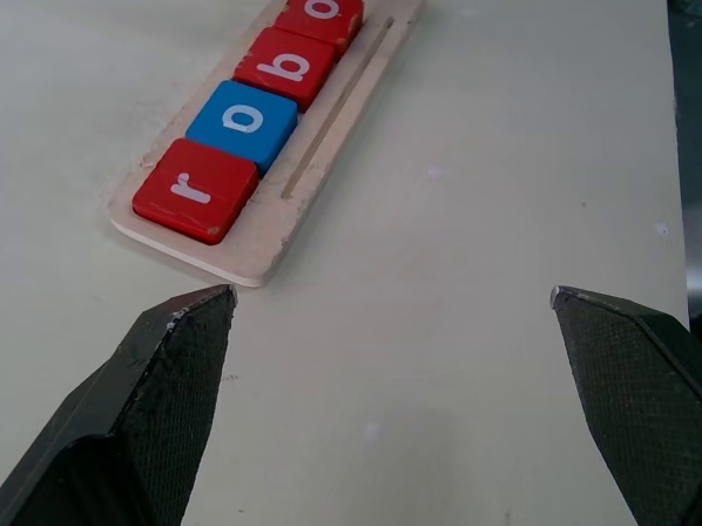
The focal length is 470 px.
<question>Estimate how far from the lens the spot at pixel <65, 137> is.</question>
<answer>0.169 m</answer>
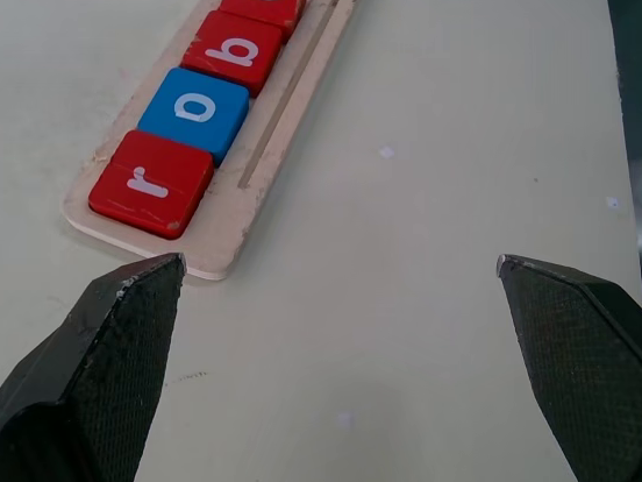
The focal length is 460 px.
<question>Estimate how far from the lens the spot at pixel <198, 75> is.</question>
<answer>0.168 m</answer>
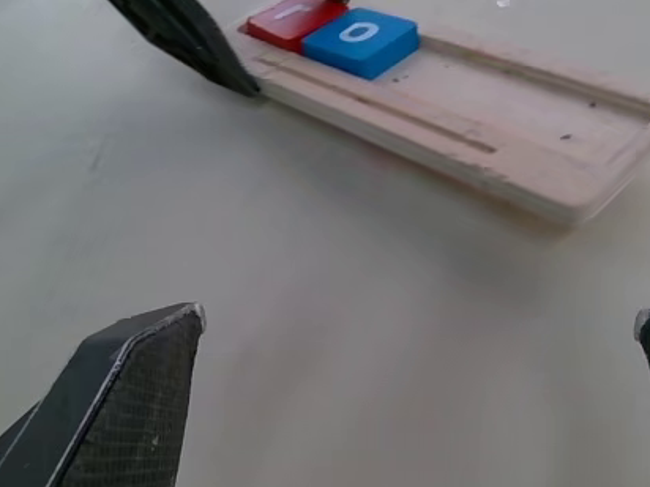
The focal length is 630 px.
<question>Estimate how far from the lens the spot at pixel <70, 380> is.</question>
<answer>0.069 m</answer>
